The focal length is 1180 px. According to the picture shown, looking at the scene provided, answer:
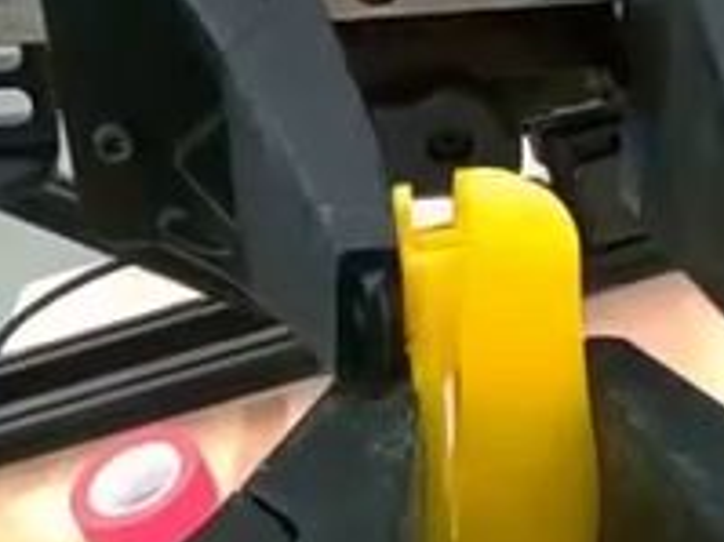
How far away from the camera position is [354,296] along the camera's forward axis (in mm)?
93

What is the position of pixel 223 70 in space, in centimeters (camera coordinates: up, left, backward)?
(2.0, 1.3, -11.4)

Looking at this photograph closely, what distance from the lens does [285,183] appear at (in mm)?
103

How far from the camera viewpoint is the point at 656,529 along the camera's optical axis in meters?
0.080

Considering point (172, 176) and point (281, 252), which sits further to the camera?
point (172, 176)

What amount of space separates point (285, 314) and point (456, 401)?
24mm

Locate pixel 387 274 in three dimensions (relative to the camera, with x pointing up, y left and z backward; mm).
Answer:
(0, -2, -93)

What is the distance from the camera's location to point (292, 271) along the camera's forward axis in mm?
104

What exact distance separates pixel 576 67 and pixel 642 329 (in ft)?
1.232

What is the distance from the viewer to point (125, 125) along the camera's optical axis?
0.479ft

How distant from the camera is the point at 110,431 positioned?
0.587 m

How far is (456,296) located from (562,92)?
92mm

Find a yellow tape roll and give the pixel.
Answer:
[485,347]

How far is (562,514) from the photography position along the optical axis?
0.295 feet

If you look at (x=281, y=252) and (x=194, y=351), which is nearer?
(x=281, y=252)

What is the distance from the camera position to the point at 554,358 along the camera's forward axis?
0.295ft

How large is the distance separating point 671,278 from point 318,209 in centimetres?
48.2
